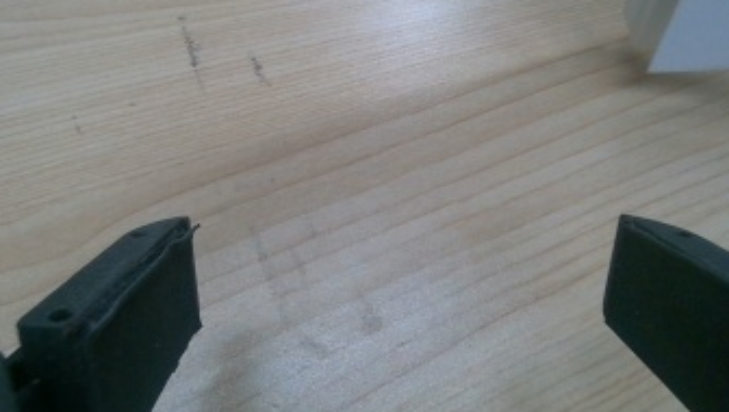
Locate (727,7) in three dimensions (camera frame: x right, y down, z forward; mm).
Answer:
(116, -63, 154)

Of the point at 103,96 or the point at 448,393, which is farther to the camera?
the point at 103,96

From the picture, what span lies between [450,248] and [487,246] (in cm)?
1.1

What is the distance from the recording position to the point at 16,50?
0.551 ft

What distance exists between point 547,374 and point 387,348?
0.042 metres

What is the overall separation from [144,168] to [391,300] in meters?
0.087

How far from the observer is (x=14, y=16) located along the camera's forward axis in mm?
177

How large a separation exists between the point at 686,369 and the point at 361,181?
0.319 feet

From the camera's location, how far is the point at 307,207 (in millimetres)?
143

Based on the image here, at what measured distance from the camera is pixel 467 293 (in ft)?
0.435

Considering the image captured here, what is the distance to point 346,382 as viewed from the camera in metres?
0.118

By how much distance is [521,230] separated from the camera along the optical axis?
0.473ft

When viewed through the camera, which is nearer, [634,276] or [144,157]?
[634,276]

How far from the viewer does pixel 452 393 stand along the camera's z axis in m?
0.119

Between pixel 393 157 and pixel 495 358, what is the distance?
0.226ft

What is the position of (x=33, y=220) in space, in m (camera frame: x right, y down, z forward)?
(-0.097, 0.004, 0.134)

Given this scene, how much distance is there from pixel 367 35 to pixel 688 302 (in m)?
0.147

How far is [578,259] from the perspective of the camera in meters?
0.141

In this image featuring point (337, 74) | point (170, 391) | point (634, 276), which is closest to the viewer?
point (634, 276)

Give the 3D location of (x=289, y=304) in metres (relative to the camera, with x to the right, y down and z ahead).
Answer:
(-0.020, 0.027, 0.127)

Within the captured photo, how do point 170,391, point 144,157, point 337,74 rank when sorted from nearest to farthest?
point 170,391, point 144,157, point 337,74

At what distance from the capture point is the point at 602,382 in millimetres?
122
